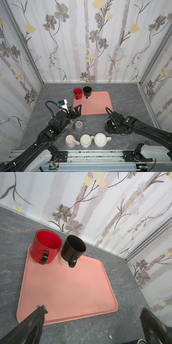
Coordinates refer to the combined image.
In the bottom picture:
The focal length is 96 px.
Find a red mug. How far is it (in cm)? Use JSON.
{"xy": [41, 252], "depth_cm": 30.6}
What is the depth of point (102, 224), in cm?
63.6
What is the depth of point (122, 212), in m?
0.612
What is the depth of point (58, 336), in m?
0.255
